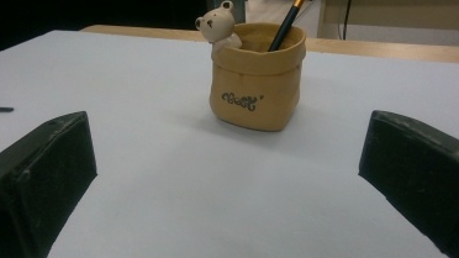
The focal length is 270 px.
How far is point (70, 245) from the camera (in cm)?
17.8
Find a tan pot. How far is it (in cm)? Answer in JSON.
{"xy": [257, 74], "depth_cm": 20.8}
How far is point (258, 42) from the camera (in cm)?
25.6
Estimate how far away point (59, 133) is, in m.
0.072
